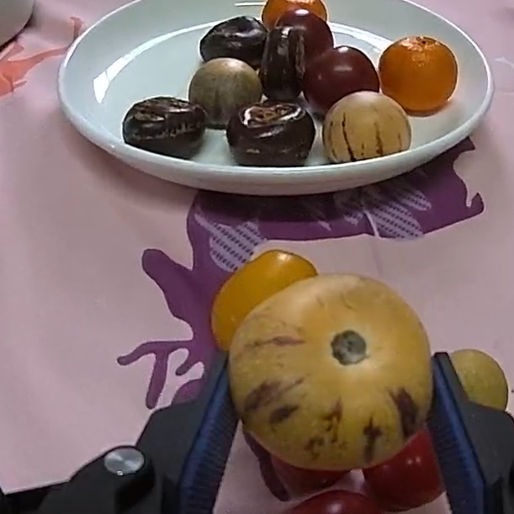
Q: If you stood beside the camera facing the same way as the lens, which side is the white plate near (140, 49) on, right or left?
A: left
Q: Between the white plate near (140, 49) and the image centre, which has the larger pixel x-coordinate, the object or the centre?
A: the centre
